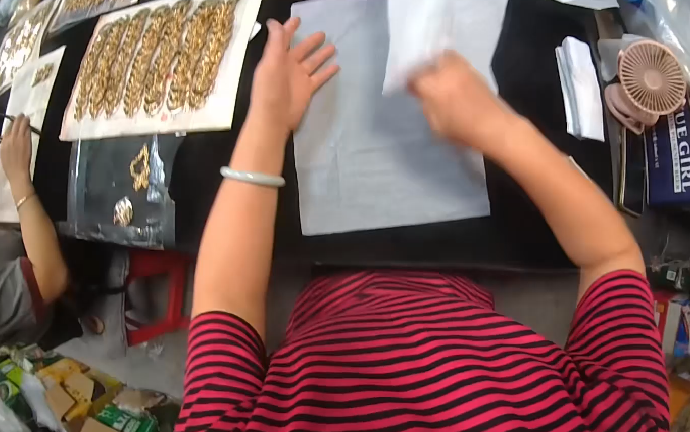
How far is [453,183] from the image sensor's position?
15.21 inches

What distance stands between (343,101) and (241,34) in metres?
0.195

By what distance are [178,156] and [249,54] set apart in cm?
17.4

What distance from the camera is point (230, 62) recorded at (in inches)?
15.18

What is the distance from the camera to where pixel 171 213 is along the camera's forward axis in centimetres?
39.0

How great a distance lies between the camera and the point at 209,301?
0.298 metres

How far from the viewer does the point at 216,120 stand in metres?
0.387

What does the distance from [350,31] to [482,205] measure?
0.315 metres

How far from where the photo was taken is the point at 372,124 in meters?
0.392

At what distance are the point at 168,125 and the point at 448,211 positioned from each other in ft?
1.369

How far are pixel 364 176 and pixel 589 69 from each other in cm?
41.9

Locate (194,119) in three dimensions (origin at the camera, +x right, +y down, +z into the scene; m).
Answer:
(-0.215, -0.136, 0.391)

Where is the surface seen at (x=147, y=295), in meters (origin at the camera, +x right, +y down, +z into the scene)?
(-0.818, 0.316, 1.058)

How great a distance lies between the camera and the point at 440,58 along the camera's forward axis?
0.249 m

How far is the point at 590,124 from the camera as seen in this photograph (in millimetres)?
368

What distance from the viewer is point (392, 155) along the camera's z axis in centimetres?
39.1

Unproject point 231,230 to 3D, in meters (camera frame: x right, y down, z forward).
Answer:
(-0.117, 0.014, 0.305)
